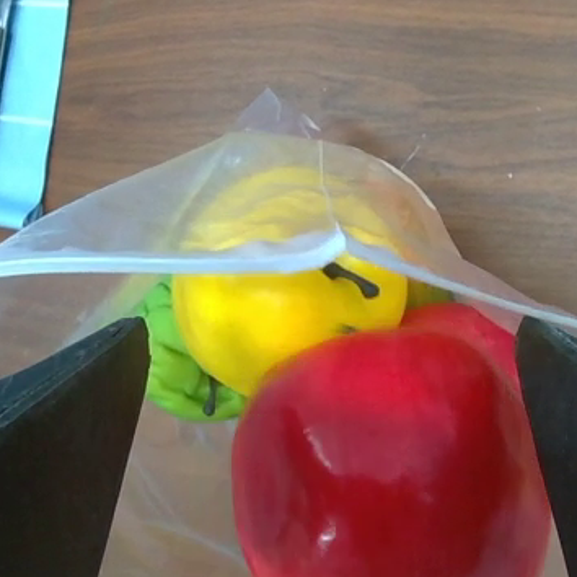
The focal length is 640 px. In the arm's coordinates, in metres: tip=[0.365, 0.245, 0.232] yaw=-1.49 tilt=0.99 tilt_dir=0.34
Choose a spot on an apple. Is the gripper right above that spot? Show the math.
Apple: at (390, 501)
Going straight down, the gripper lands at: (364, 326)
Offset right in the image: about 0.014 m
Offset up in the image: about -0.038 m
Image right, in the arm's axes = (cos(yaw), sin(yaw)) = (cos(-1.49), sin(-1.49)) = (0.081, -0.997)
Image up, in the arm's axes = (-sin(yaw), cos(yaw)) = (0.997, 0.081)
Move = offset right * image right + offset up * image up = 0.014 * (0.081, -0.997) + (-0.038) * (0.997, 0.081) = (-0.037, -0.017) m
New position = tip + move = (0.365, 0.245) + (-0.037, -0.017) = (0.328, 0.228) m
Length of the move = sqrt((-0.037)^2 + (-0.017)^2) = 0.041 m
Lined up (within 0.02 m)? 0.041 >= 0.02, so no
